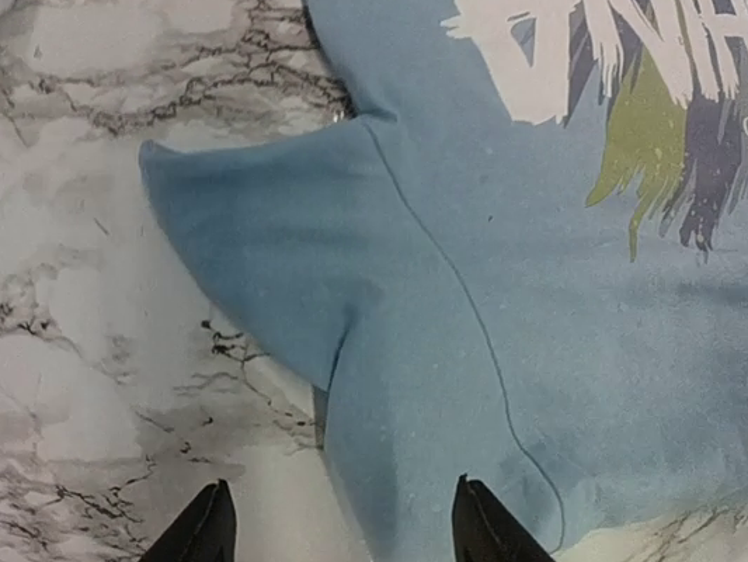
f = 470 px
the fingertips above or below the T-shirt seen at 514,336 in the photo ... below
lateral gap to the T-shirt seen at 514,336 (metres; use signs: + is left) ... -0.07
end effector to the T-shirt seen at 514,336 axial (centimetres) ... 8
